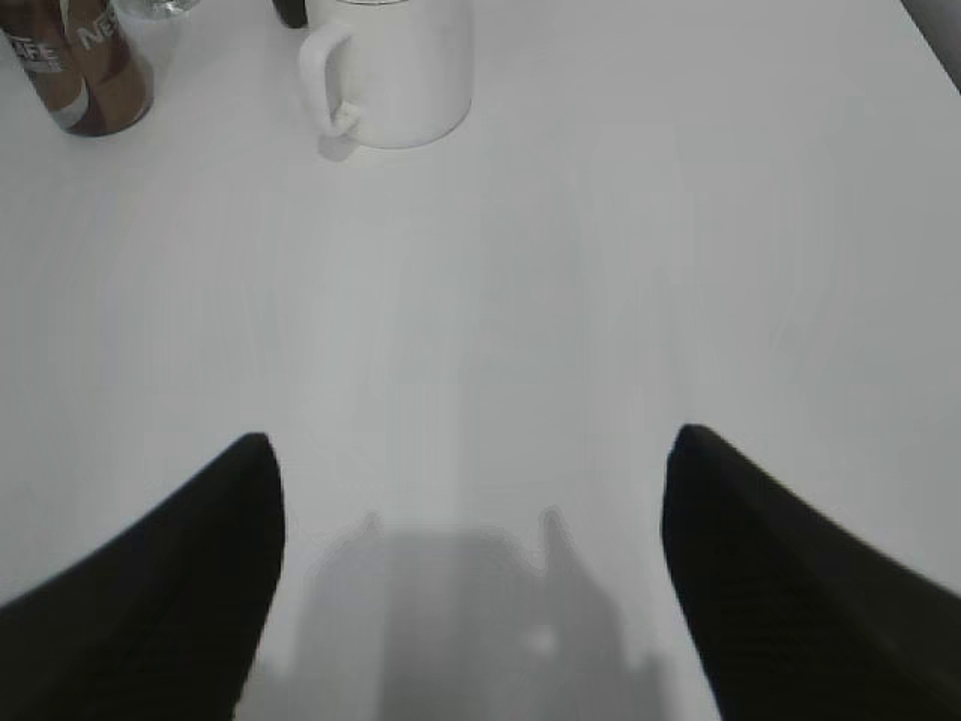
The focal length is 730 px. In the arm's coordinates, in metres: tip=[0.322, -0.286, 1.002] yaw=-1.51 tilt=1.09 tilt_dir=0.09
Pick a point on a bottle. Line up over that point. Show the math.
Bottle: at (81, 63)
Where the gripper would land: (495, 711)
Error right in the picture: about -0.207 m
Error up in the picture: about 0.301 m
Picture right, in the arm's axes = (cos(yaw), sin(yaw)) = (cos(-1.51), sin(-1.51)) = (0.061, -0.998)
Picture up, in the arm's axes = (-sin(yaw), cos(yaw)) = (0.998, 0.061)
Move = error right * picture right + error up * picture up = -0.207 * (0.061, -0.998) + 0.301 * (0.998, 0.061) = (0.288, 0.225) m
Goal = tip + move = (0.322, -0.286) + (0.288, 0.225) = (0.610, -0.061) m
Length of the move = sqrt(0.288^2 + 0.225^2) = 0.365 m
Lined up already (within 0.02 m)? 0.365 >= 0.02, so no
